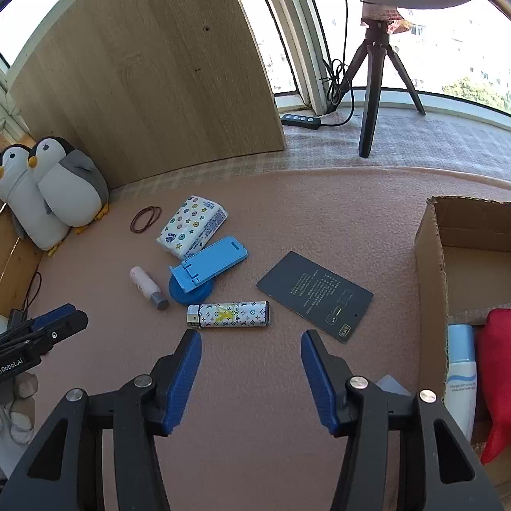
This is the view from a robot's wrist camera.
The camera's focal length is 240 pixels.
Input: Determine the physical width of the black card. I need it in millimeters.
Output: 48 mm
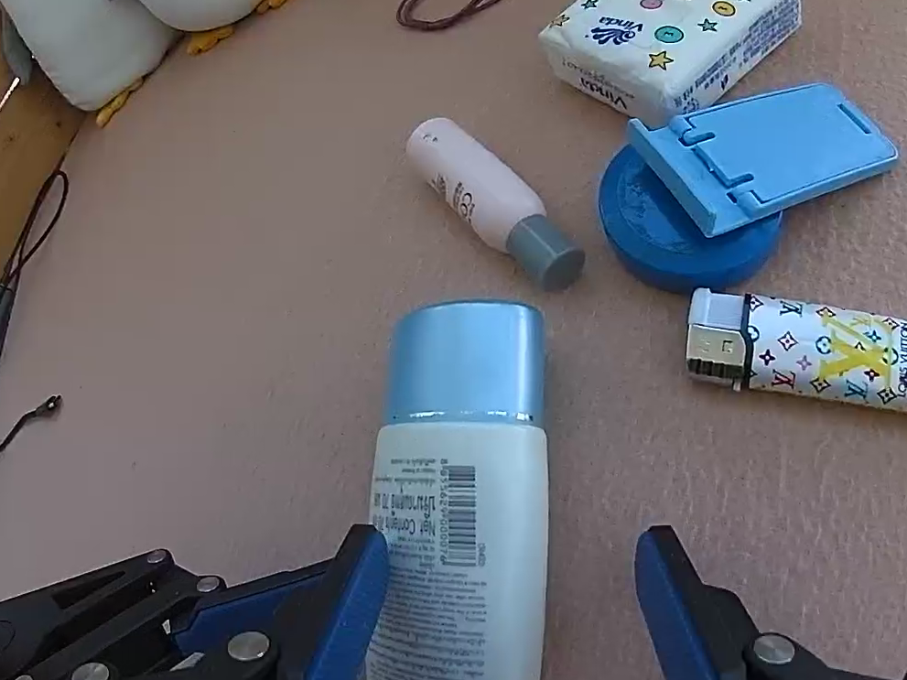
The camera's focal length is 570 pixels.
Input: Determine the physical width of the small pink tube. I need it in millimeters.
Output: 19 mm
